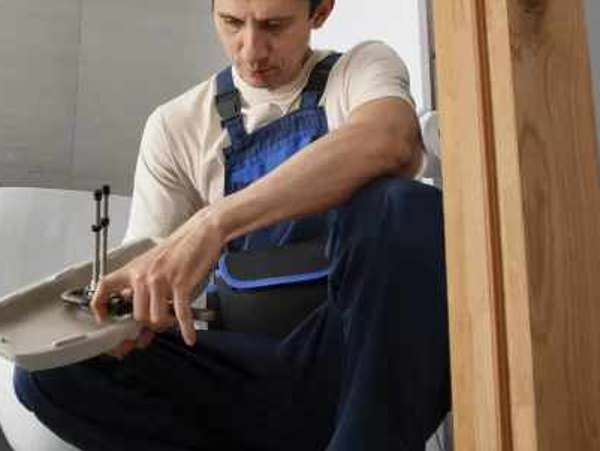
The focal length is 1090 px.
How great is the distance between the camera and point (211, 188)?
1.48 metres

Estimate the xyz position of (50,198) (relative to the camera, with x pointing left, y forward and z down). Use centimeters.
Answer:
(45, 194, -5)

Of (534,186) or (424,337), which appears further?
(424,337)

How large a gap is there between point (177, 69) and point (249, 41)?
818 millimetres

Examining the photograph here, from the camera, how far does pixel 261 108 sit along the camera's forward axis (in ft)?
4.85

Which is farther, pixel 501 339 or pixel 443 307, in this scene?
pixel 443 307

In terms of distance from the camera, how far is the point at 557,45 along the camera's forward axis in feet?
2.75

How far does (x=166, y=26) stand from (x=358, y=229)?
1216 millimetres

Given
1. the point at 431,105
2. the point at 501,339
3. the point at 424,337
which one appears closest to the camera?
the point at 501,339

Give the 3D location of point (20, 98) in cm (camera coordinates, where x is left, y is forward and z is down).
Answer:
(55, 209, -25)

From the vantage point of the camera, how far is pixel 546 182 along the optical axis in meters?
0.80

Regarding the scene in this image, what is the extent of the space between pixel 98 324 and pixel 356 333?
27 centimetres

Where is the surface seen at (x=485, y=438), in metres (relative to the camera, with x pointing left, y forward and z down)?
(-0.13, 0.78, 0.15)

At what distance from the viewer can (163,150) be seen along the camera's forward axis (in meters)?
1.52

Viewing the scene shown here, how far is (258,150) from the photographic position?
4.72 ft

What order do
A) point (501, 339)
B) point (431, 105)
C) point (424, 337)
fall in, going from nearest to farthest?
point (501, 339)
point (424, 337)
point (431, 105)

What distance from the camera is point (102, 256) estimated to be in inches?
43.6

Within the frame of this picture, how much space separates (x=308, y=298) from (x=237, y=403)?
15 cm

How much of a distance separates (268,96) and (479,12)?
66 cm

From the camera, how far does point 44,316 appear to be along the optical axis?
1.11 metres

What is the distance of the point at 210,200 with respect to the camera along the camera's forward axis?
1.50 m

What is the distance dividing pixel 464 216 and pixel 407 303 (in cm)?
28
